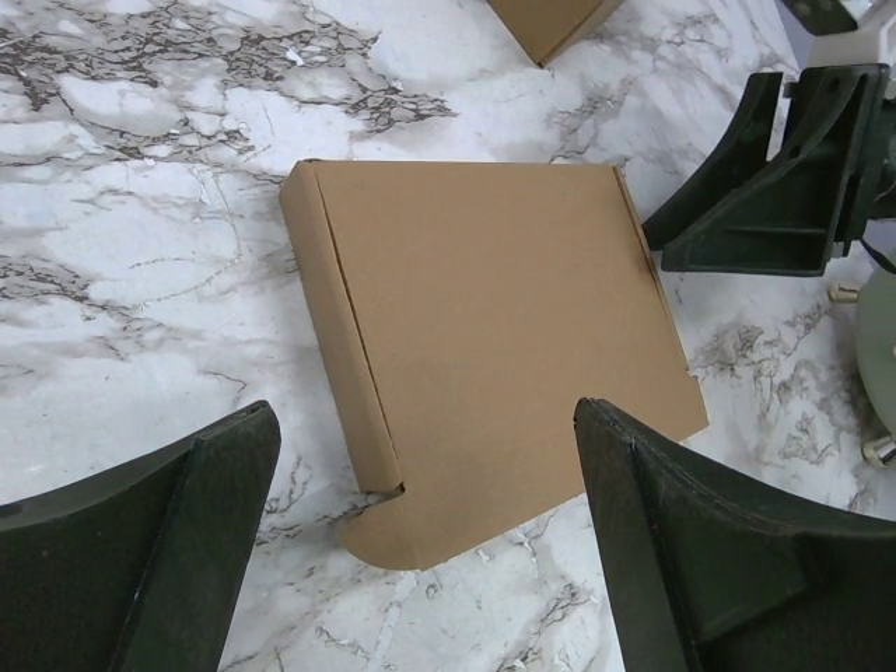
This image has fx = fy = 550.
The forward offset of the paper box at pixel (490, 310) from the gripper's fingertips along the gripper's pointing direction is 8 centimetres.
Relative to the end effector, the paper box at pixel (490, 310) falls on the right.
